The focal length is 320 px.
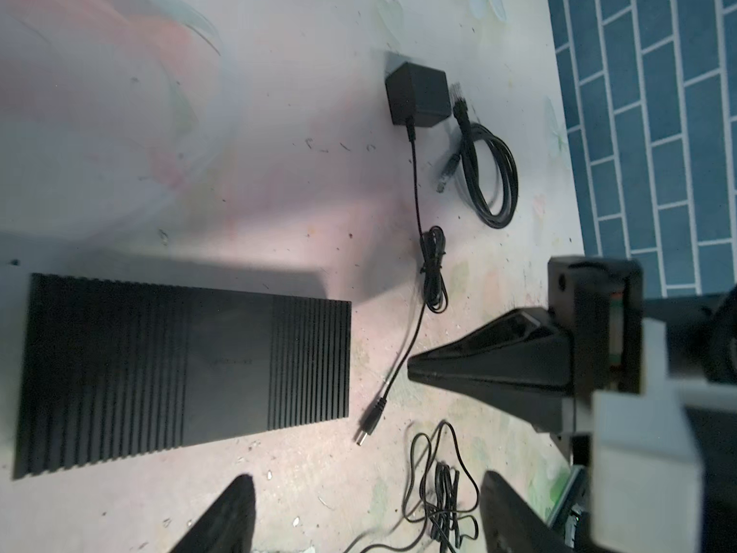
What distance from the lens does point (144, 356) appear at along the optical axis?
131mm

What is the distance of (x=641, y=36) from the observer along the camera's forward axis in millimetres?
512

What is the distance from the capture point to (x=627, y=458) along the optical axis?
0.074 meters

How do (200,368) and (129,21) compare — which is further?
(129,21)

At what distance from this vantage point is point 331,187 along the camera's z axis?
0.758ft

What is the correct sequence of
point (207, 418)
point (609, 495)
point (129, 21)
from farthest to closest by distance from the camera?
point (129, 21)
point (207, 418)
point (609, 495)

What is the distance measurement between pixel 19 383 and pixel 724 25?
76.9 centimetres

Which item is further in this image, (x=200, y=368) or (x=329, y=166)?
(x=329, y=166)

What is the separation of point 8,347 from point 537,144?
0.545 m

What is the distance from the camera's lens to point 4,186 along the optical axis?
0.423ft

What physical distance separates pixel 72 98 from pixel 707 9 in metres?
0.707

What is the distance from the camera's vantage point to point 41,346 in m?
0.112

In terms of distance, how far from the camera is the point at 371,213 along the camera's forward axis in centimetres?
25.4

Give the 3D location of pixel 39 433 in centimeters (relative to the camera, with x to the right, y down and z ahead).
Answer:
(-11.5, 5.1, 10.8)

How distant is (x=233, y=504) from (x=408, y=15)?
35.7 cm

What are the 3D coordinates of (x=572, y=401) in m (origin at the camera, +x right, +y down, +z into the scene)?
(0.082, 0.047, 0.129)

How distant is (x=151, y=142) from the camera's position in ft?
0.536

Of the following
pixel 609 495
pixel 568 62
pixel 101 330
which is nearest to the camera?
pixel 609 495

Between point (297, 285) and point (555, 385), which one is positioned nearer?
point (555, 385)

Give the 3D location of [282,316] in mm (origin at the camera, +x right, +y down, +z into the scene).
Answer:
(-46, 21, 171)

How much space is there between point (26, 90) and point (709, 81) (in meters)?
0.718

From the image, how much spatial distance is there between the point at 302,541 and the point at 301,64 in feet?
0.943

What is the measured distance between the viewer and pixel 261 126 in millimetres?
202
